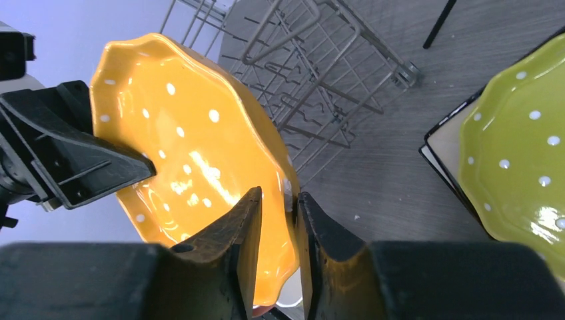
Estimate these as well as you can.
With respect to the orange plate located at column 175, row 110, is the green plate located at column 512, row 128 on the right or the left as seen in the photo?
Right

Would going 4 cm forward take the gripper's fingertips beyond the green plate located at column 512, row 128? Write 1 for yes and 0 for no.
0

